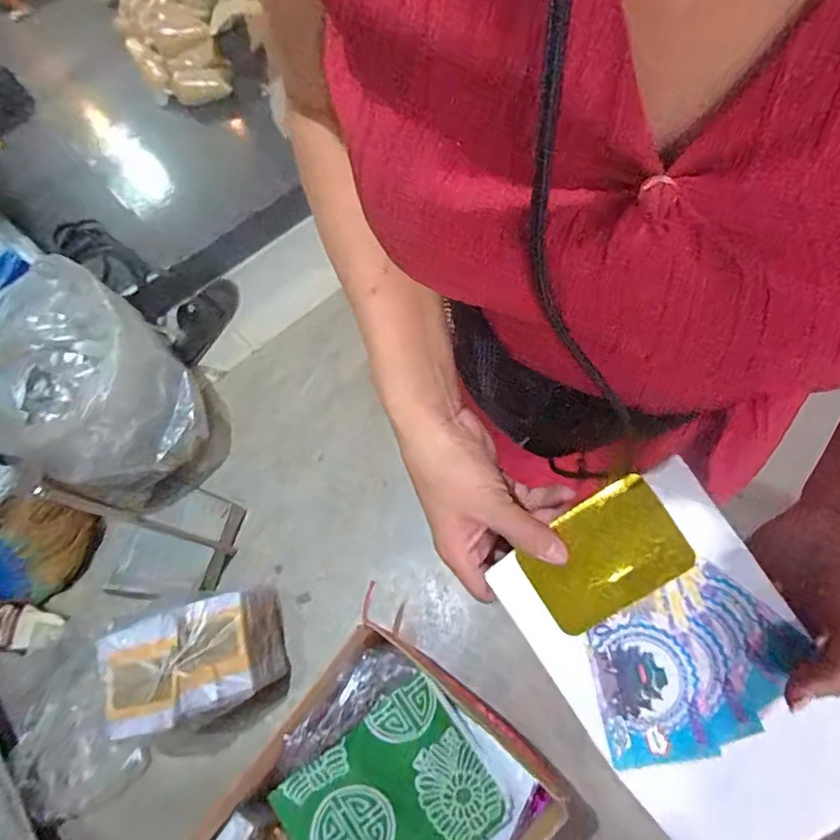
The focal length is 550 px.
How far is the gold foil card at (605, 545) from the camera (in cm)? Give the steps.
Edges: (538, 596), (669, 513)
Physical size ≈ 9.5 cm
Apparent size = √((669 - 538)² + (596 - 513)²) = 155 px
Depth = focal length · physical size / apparent size = 550 · 9.5 / 155 = 33.7 cm
